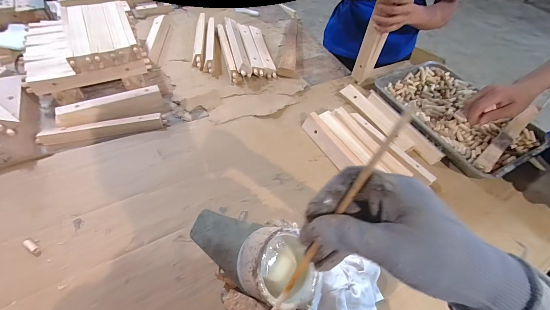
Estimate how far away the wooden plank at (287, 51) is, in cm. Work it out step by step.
Edge pixels: (293, 18), (286, 77)
Actual size ≈ 20.1 cm
Size in pixels = √((293 − 286)² + (77 − 18)²) = 59 px
Focal length ≈ 260 px
Depth = focal length × actual size / size in pixels = 260 × 20.1 / 59 = 88.6 cm
